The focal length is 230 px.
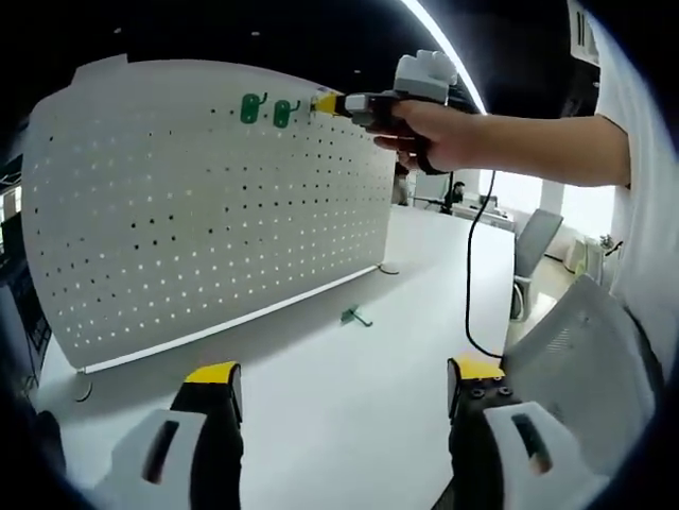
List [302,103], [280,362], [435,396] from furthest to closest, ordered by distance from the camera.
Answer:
[302,103]
[280,362]
[435,396]

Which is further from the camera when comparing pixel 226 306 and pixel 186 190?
pixel 226 306

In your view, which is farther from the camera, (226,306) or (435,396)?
(226,306)

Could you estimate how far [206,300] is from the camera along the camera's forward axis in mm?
273

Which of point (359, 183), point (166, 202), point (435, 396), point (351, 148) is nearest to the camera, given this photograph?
point (166, 202)

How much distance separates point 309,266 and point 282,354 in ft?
0.572

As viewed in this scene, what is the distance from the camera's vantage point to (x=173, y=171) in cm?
19.2

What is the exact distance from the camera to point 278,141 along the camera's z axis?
28.2cm

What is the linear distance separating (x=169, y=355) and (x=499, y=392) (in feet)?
1.172

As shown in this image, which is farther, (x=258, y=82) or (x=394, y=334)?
(x=394, y=334)

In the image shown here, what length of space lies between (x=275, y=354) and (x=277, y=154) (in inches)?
10.96

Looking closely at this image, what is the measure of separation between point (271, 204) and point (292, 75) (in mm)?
3424

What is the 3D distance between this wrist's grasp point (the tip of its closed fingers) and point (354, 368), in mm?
169

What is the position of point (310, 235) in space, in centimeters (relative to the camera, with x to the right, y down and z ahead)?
(-5.6, -4.1, 38.5)

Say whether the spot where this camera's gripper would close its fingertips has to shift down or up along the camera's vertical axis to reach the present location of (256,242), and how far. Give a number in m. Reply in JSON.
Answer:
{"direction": "up", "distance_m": 0.074}

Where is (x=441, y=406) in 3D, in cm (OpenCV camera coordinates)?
(11.6, 17.1, 20.2)

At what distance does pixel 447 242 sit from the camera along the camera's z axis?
0.898 meters

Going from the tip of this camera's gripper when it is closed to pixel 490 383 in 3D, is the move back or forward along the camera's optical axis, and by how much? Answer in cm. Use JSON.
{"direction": "back", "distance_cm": 5.5}

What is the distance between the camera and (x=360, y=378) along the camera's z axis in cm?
24.9

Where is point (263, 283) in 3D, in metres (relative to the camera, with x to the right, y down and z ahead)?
(-0.125, 0.038, 0.341)

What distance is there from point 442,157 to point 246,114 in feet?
0.821

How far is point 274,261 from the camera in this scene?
13.59 inches

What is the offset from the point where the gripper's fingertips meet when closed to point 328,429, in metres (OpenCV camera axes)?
(-0.012, 0.121, 0.054)

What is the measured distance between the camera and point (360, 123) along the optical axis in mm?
260

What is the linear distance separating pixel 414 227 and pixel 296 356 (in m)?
1.005

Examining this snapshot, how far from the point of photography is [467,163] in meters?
0.195

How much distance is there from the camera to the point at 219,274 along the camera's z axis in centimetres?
27.9
